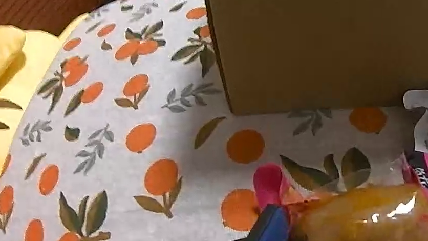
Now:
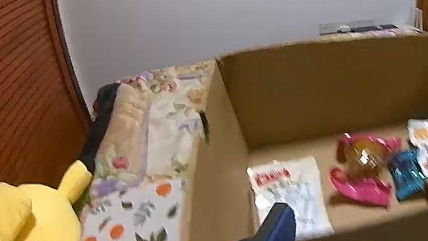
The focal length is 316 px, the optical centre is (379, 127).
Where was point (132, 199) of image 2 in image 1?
[134, 2]
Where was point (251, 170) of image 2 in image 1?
out of view
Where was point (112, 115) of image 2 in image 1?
out of view
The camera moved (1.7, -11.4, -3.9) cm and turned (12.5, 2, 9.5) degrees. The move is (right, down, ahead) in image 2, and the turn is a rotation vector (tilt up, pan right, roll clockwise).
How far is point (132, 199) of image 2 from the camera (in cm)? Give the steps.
Match in image 1: (134, 2)
Lens distortion: too large to triangulate
Estimated depth ≈ 27.2 cm
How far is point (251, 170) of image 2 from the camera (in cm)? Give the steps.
Match in image 1: out of view, so can't triangulate
Estimated depth ≈ 32.0 cm
